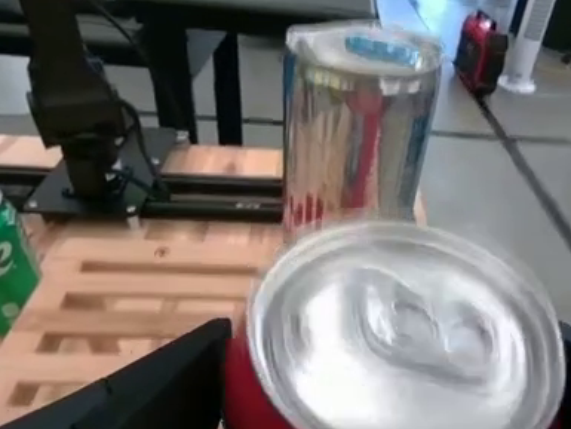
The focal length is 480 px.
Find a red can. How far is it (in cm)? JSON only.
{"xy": [395, 359], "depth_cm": 7.9}
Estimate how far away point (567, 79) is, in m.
3.663
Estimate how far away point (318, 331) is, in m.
0.082
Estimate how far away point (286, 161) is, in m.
0.179
